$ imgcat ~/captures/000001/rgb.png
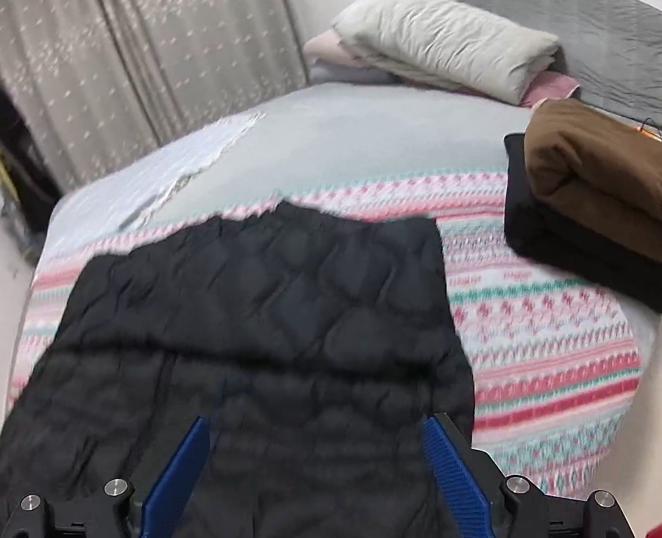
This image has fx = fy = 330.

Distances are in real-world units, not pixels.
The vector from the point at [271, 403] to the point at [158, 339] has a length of 14.8 cm.
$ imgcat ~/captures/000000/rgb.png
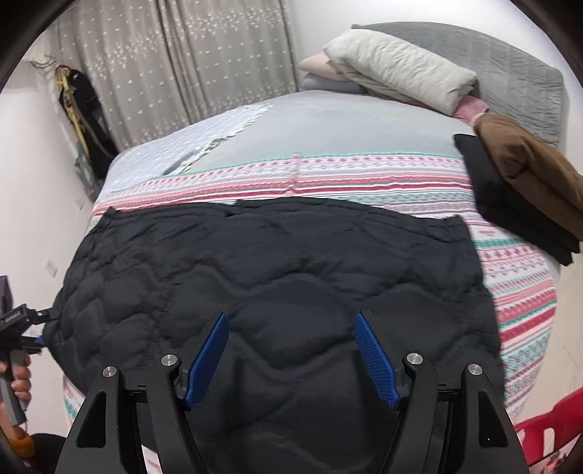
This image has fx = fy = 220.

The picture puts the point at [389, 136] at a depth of 54.3 cm.
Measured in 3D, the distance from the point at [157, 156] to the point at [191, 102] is 135.4 cm.
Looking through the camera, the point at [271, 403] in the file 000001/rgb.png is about 26.0 cm away.
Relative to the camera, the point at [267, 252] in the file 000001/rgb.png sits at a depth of 36.4 cm.
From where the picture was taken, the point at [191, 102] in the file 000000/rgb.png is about 153.9 cm away.
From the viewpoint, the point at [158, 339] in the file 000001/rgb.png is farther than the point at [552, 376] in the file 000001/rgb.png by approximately 6.1 cm.
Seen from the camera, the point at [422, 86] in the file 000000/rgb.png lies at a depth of 74.6 cm.
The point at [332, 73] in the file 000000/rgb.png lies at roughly 105.2 cm from the camera.
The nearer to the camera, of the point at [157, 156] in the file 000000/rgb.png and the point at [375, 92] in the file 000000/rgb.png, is the point at [157, 156] in the file 000000/rgb.png.
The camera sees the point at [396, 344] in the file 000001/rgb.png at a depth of 26.6 cm.
